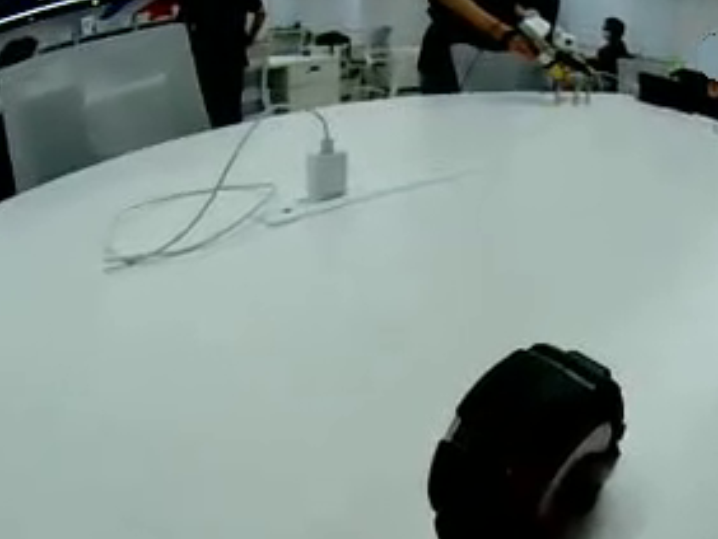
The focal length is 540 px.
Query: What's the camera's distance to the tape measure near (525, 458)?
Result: approximately 161mm
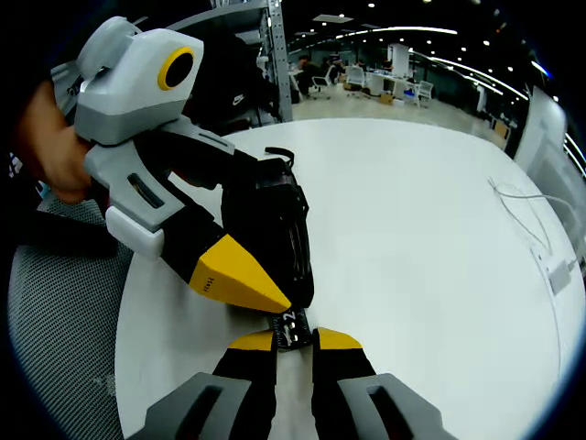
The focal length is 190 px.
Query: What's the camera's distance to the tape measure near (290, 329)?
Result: approximately 106mm
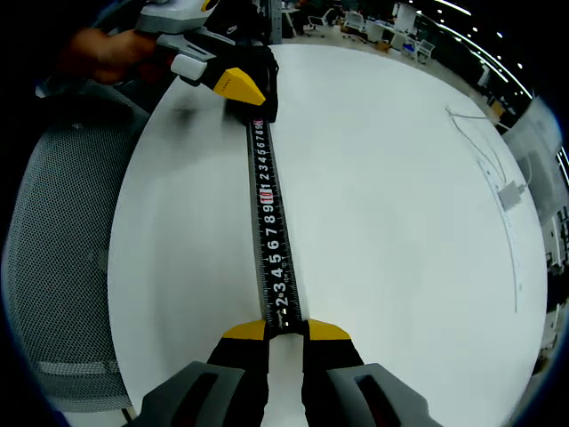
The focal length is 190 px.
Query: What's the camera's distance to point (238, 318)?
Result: approximately 124mm
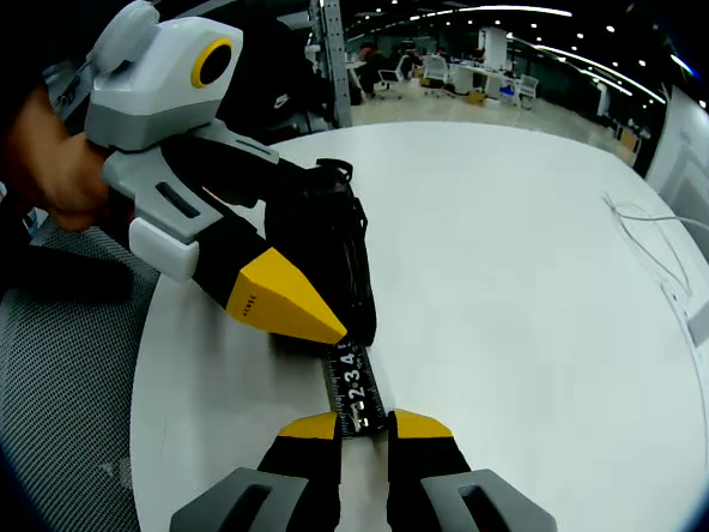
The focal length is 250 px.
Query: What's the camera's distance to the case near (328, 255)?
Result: approximately 119mm
